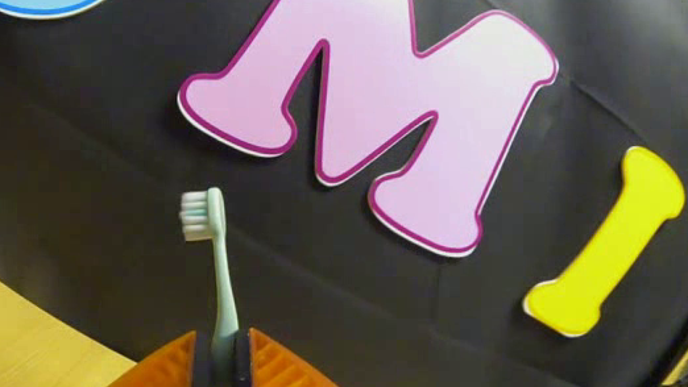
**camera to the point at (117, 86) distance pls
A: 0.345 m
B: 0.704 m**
A: 0.345 m

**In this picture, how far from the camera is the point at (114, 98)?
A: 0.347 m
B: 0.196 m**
A: 0.347 m

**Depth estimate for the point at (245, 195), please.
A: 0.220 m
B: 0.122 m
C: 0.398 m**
C: 0.398 m

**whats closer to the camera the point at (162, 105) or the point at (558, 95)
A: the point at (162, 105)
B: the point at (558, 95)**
A: the point at (162, 105)

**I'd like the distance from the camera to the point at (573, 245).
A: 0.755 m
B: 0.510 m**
B: 0.510 m

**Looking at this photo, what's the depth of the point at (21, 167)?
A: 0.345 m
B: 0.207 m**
A: 0.345 m

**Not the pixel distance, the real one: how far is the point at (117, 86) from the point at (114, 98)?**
0.014 m

